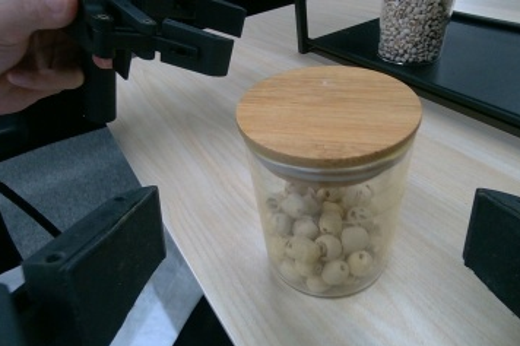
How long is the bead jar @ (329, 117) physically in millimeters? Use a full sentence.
The physical length of the bead jar @ (329, 117) comes to roughly 109 mm.
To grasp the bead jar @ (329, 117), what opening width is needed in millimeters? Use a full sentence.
Edge to edge, the bead jar @ (329, 117) spans 66 mm.
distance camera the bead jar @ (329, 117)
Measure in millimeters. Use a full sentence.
The bead jar @ (329, 117) sits 121 mm from the camera.
